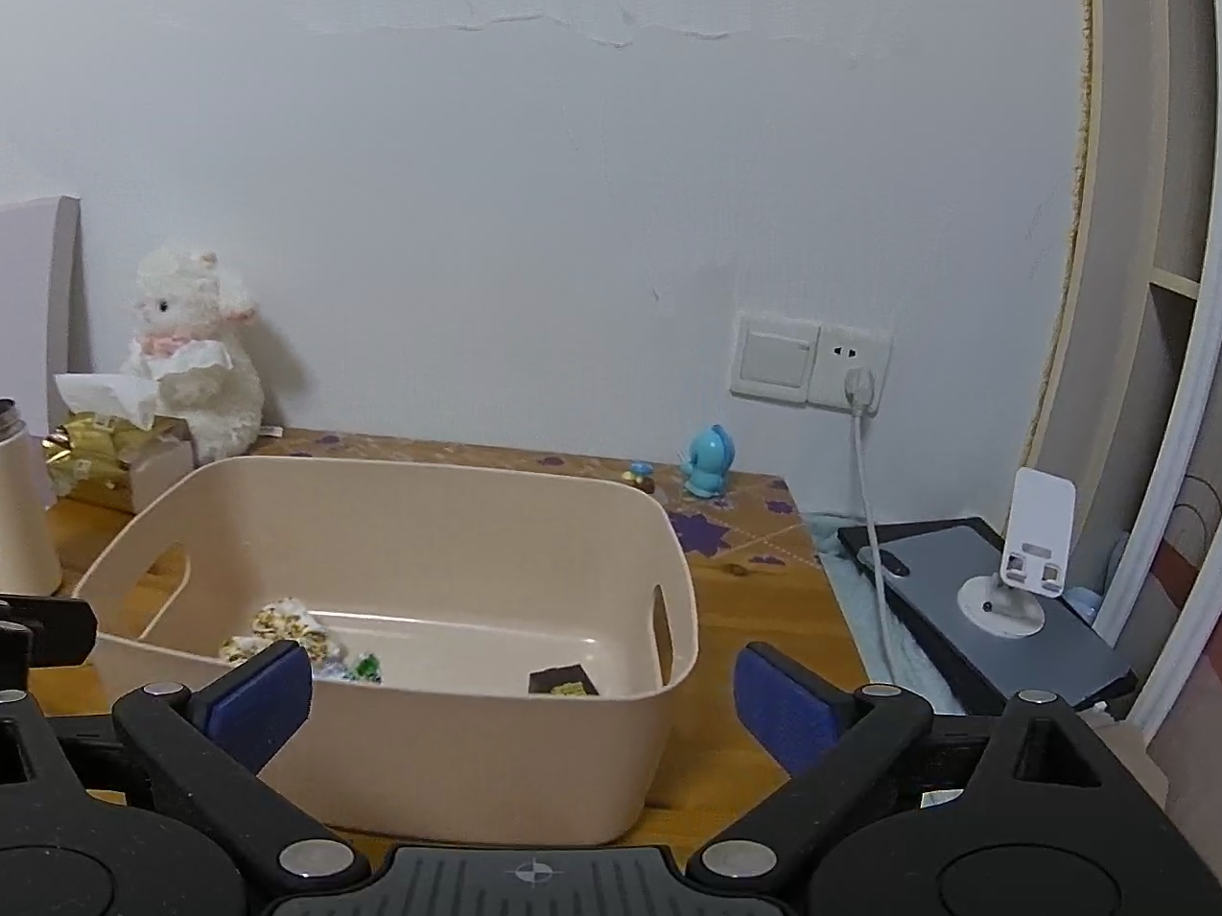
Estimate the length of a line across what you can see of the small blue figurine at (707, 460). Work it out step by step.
Actual size ≈ 7.4 cm
Endpoints: (697, 496), (718, 425)
Apparent size = √((718 - 697)² + (496 - 425)²) = 74 px
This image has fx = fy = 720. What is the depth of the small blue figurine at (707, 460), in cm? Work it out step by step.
Depth = focal length · actual size / apparent size = 720 · 7.4 / 74 = 72.0 cm
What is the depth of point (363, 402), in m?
0.787
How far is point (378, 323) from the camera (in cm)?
74.6
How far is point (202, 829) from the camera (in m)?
0.063
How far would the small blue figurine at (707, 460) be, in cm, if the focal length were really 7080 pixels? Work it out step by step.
Depth = focal length · actual size / apparent size = 7080 · 7.4 / 74 = 708.0 cm
